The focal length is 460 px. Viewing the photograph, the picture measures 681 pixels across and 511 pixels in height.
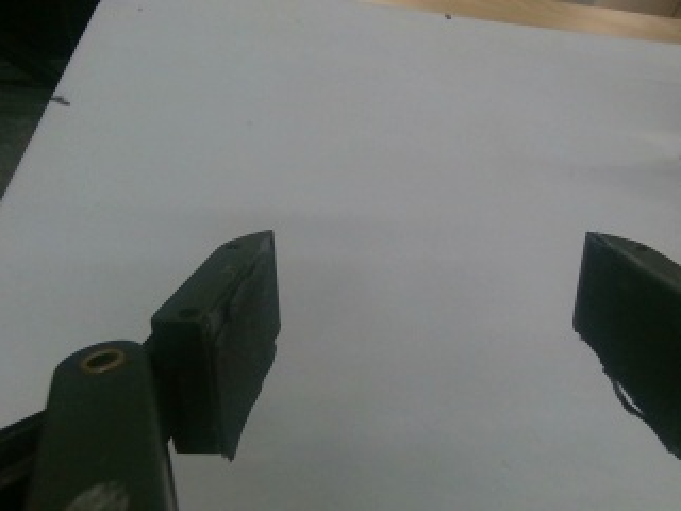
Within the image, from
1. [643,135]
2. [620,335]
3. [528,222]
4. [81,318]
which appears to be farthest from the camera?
[643,135]

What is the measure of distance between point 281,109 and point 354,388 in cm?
13.8

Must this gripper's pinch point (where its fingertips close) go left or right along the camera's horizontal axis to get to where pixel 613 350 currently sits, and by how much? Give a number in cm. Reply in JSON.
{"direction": "right", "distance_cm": 3.6}

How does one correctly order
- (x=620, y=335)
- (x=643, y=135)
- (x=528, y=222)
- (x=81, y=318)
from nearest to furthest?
(x=620, y=335) → (x=81, y=318) → (x=528, y=222) → (x=643, y=135)

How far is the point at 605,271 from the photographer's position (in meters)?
0.09

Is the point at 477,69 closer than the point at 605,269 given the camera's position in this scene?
No

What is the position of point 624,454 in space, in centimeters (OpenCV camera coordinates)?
(9.1, 6.4, 14.0)

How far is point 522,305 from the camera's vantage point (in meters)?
0.17

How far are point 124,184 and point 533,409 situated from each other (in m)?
0.17

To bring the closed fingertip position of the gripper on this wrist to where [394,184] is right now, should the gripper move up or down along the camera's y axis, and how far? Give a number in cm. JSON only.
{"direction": "up", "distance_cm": 3.3}

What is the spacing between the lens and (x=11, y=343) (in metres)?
0.14

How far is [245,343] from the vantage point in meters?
0.08

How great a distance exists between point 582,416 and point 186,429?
13.0 cm

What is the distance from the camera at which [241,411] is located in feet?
0.26

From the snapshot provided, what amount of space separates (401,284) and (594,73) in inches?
8.82

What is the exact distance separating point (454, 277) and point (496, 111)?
0.12 metres

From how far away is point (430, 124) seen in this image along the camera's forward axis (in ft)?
0.75

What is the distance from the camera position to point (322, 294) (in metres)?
0.16

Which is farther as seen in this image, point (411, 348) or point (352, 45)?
point (352, 45)

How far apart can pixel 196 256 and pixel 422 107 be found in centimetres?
13.9

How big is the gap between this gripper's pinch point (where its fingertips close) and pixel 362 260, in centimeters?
6.5

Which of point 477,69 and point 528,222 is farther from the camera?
point 477,69

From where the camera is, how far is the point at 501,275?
178 millimetres

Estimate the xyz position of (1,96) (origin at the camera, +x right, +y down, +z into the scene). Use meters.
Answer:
(-0.793, -0.373, 1.153)

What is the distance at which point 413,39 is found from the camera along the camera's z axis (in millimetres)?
278

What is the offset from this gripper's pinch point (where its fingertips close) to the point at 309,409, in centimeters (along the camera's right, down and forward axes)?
(-2.9, 4.4, 2.9)

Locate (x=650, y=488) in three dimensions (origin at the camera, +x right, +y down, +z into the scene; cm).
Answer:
(9.6, 7.2, 13.4)
